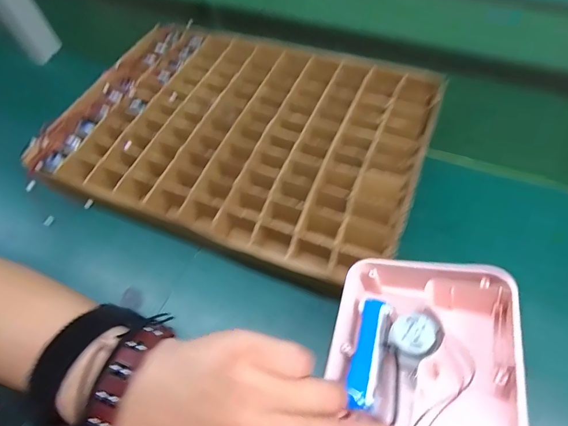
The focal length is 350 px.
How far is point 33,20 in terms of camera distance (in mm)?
515

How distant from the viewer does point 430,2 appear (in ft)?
2.576

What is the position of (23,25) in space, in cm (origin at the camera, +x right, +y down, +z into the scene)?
(-37.2, -26.8, 50.0)

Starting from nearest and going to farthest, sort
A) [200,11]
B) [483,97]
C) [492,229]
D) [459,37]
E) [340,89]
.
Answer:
[492,229]
[340,89]
[483,97]
[459,37]
[200,11]

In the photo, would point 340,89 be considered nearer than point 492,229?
No

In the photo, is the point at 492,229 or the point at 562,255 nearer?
the point at 562,255

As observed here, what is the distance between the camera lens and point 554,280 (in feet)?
1.117

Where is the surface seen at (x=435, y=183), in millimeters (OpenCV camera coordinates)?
(176, -34, 401)

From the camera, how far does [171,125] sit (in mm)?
414

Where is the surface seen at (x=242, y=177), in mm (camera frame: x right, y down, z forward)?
(-43, -37, 366)

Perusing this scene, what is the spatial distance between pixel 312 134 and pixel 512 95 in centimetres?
29.6

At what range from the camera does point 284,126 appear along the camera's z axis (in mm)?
408

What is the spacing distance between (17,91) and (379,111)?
1.119 metres

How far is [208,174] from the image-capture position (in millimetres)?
377

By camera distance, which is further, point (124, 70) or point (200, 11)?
point (200, 11)

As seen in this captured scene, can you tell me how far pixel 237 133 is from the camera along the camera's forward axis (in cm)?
40.7

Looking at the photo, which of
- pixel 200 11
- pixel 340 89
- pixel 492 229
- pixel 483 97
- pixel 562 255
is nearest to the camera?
pixel 562 255

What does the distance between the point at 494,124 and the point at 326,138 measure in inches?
10.02

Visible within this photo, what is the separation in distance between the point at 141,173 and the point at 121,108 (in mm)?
101

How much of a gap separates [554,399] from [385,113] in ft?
1.045

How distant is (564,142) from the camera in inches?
16.87

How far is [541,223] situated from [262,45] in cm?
39.5

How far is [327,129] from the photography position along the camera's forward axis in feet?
1.348
